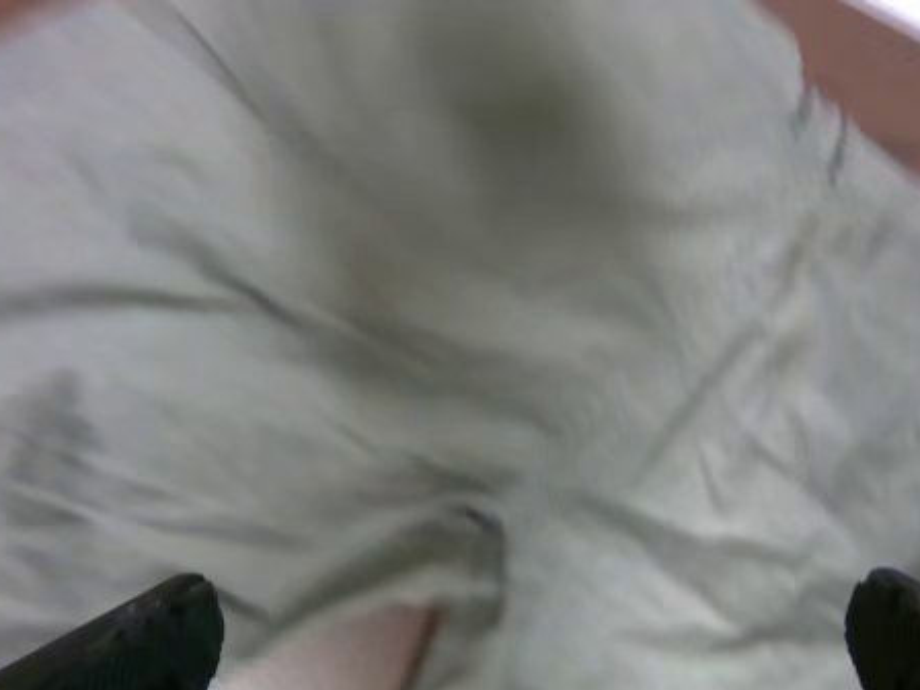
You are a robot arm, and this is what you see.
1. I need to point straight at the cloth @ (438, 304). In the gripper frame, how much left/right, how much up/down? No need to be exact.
5cm to the left / 4cm down
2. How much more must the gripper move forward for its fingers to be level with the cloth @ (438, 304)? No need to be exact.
About 22cm
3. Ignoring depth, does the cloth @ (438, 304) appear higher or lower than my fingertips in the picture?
Higher
